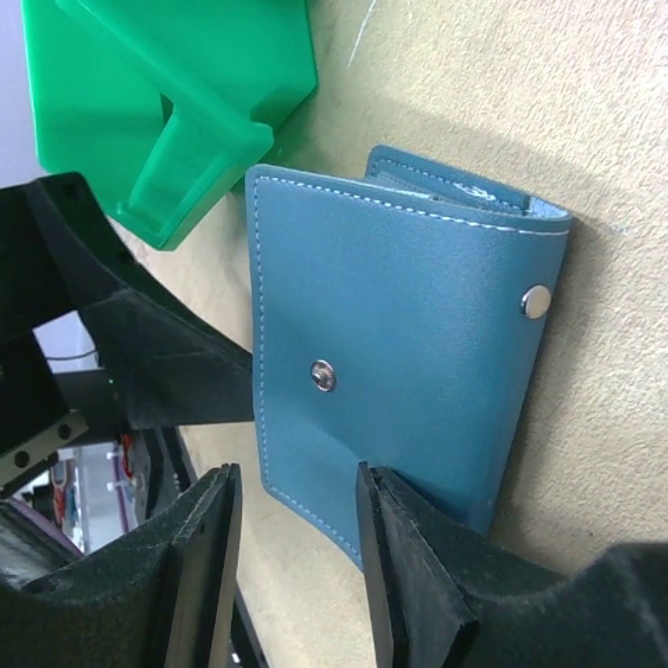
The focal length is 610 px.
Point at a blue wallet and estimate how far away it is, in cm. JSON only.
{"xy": [407, 258], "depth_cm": 12.0}
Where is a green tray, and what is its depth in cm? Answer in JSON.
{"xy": [173, 80], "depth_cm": 16.8}
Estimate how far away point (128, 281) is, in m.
0.211
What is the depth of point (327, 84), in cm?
19.2
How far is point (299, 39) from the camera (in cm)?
19.4
